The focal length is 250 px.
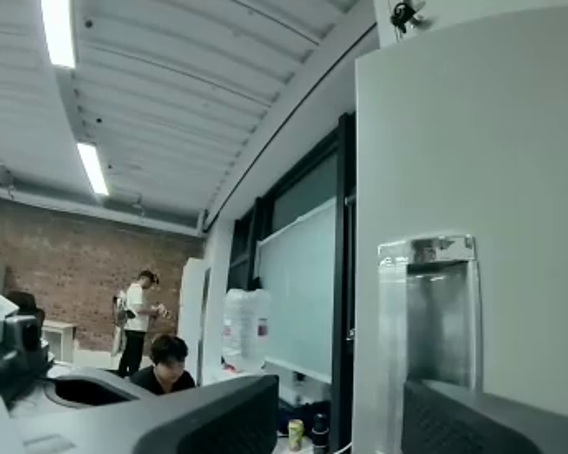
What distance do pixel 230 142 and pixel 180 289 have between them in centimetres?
281.0

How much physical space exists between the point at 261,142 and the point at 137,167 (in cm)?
192.7

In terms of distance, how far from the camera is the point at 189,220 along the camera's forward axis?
4.543 metres

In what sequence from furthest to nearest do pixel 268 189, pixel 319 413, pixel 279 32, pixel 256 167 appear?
pixel 268 189, pixel 256 167, pixel 279 32, pixel 319 413

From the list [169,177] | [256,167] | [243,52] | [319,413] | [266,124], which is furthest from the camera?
[169,177]

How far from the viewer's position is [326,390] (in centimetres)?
148.1

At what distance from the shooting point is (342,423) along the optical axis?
3.347 feet

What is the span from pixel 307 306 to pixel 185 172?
251.7 centimetres

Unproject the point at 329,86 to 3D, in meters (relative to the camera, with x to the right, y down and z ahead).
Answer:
(0.267, -0.937, 1.550)

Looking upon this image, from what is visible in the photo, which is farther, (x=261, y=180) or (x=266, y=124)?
(x=261, y=180)

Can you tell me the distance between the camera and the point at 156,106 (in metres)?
2.202

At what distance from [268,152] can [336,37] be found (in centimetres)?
117.5

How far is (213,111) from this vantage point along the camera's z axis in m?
2.257

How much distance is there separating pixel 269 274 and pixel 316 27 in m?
2.121

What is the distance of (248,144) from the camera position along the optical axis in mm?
2635

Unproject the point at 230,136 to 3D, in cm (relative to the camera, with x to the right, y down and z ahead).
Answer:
(-56.8, -93.6, 258.6)

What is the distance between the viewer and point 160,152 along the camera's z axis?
2903mm

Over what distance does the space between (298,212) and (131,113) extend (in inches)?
75.36

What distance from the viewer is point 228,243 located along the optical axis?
3859 mm

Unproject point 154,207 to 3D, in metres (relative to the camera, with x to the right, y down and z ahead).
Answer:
(-2.260, -0.369, 4.297)

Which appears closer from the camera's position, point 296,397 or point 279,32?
point 279,32

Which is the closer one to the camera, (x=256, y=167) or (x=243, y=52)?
(x=243, y=52)

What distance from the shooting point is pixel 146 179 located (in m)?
3.505
